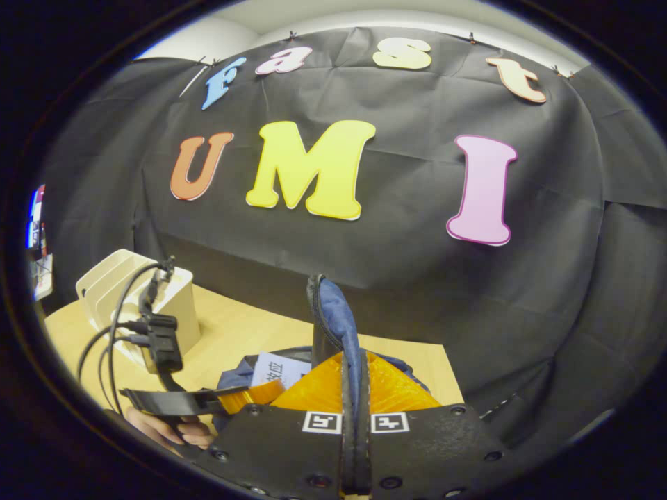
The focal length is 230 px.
Along the camera's viewing axis, the surface at (221, 157) is 67 cm out.
The image puts the surface at (353, 410) at a depth of 7 cm.
Along the camera's viewing axis, the surface at (412, 178) is 50 cm out.
